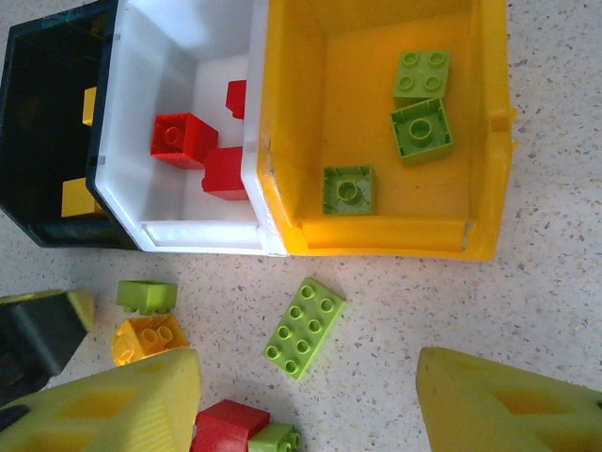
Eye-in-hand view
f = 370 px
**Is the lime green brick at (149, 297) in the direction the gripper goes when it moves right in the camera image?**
no

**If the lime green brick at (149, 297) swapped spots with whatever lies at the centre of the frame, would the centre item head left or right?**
left

